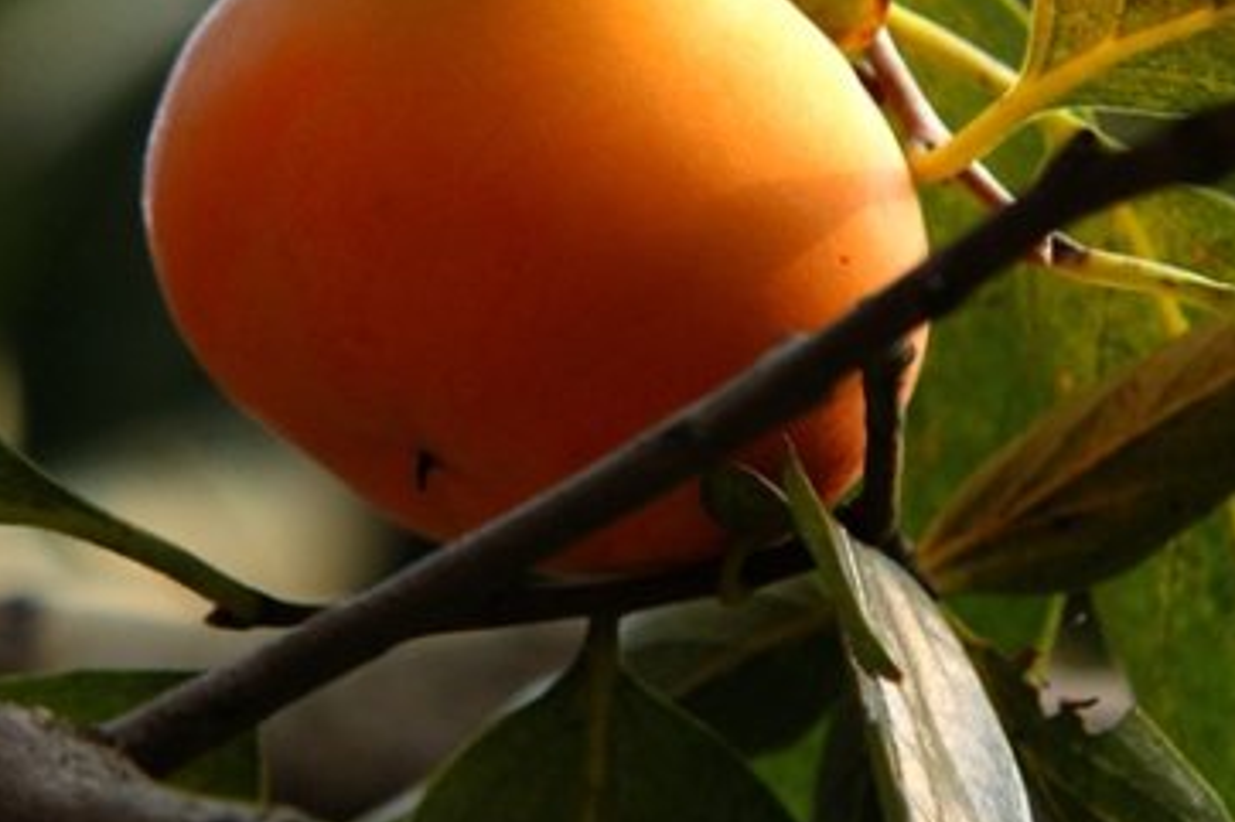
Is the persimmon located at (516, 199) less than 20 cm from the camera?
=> no
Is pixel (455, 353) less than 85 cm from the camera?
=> yes
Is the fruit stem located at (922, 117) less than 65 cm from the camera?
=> yes
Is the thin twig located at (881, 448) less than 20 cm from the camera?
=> no
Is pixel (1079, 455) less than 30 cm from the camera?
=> no
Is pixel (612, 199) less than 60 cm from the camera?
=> yes
